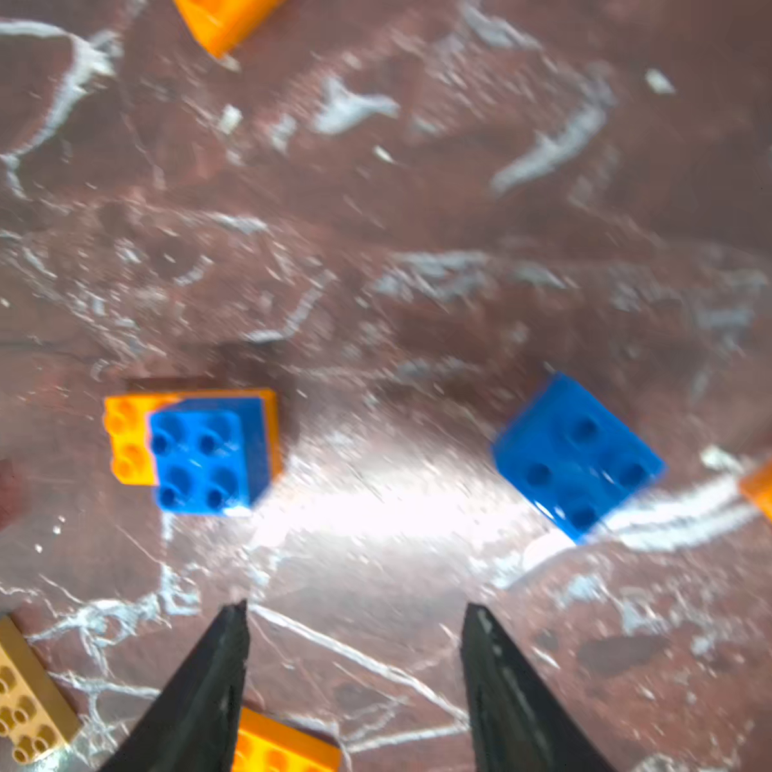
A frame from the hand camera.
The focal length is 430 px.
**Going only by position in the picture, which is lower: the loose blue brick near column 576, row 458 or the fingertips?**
the fingertips

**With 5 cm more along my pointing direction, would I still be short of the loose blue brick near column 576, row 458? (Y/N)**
N

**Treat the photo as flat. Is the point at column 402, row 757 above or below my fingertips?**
below

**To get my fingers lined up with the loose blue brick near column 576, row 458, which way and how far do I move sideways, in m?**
0.060 to the right

